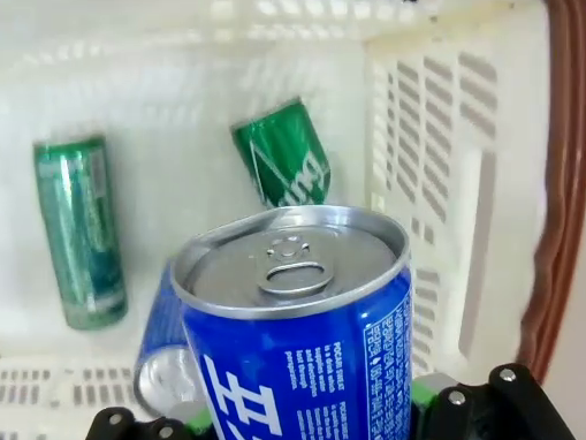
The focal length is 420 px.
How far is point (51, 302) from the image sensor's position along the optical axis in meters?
0.303

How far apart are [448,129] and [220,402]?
0.167 m

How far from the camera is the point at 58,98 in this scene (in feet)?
0.866

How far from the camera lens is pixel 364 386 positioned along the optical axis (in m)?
0.087

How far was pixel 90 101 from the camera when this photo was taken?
270 millimetres

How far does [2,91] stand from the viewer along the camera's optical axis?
25.2cm

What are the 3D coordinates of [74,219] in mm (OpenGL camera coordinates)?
(-140, 2, -242)

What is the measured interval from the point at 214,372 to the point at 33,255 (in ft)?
0.911

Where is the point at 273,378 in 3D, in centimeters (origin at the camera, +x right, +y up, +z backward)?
(-0.4, -3.3, -8.3)

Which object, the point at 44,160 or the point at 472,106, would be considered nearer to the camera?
the point at 472,106

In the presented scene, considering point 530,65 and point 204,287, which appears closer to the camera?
point 204,287

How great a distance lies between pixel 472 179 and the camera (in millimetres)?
178

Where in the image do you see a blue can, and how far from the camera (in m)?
(296, 350), 0.081 m

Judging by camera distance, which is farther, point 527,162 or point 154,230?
point 154,230

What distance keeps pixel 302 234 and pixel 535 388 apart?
0.081 m

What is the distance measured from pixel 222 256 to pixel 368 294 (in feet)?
0.136

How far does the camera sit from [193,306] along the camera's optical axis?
0.288 ft

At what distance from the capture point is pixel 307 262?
0.319 ft
